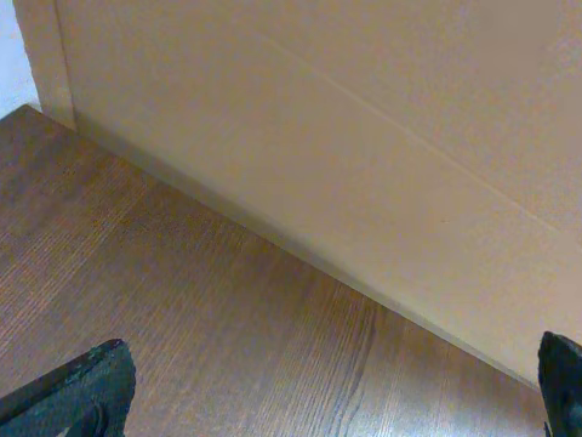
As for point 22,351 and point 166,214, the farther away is point 166,214.
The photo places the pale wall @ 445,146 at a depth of 28.6 cm.
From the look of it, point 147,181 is 41.0 cm from the camera.
